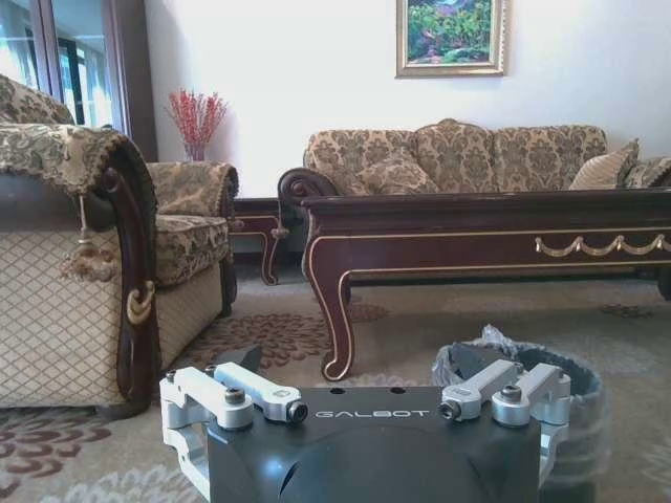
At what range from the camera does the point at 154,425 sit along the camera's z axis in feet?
3.103

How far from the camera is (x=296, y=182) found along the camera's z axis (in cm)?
223.5

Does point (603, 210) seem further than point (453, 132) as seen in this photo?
No

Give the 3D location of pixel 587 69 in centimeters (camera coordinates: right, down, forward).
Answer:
(184.3, -138.9, 301.7)

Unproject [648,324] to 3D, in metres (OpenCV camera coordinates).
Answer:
(1.172, 0.250, 1.545)

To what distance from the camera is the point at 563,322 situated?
5.266 ft

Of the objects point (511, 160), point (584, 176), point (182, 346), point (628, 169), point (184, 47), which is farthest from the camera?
point (184, 47)

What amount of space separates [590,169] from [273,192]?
2146 millimetres

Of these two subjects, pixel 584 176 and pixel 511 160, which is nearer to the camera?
pixel 584 176

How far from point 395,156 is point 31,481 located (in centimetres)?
244.0

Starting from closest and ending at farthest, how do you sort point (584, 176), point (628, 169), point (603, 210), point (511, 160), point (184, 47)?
point (603, 210), point (628, 169), point (584, 176), point (511, 160), point (184, 47)

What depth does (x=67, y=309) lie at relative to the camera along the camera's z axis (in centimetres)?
91.4

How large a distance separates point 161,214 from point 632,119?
335.7cm

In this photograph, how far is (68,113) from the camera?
1.703 metres

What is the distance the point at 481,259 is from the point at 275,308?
1087 millimetres

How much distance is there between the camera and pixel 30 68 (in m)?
2.688

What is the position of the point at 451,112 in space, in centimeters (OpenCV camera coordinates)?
(84.9, -108.5, 307.2)

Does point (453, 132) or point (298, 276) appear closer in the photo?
point (298, 276)

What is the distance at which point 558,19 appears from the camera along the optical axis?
2964 mm

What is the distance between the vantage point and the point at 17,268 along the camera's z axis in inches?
35.12

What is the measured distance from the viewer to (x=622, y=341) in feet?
4.546

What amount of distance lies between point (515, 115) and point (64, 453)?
3270mm

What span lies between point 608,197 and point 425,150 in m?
1.898
